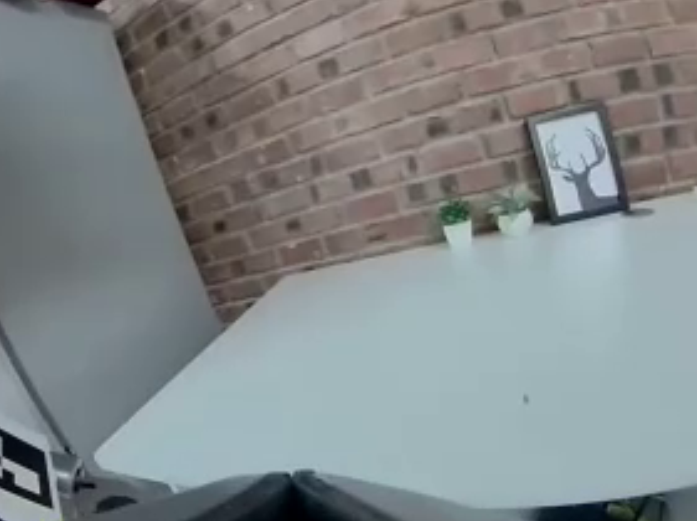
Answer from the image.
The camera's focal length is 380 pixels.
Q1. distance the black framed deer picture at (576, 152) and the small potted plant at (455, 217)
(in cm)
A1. 25.9 cm

